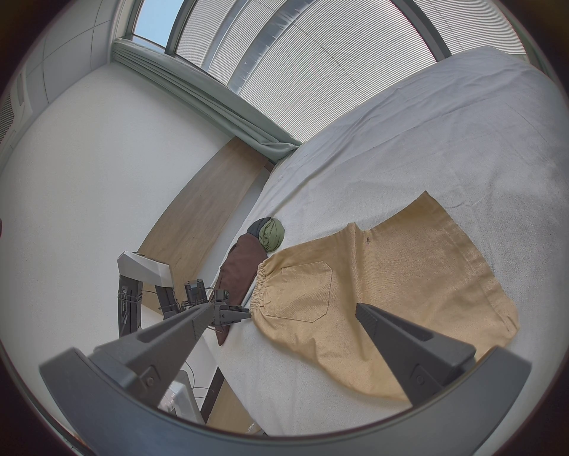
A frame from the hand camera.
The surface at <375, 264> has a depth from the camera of 23.1 cm.
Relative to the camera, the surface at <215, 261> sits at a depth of 95.8 cm.
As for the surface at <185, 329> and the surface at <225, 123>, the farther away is the surface at <225, 123>.
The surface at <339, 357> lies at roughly 17.0 cm from the camera.
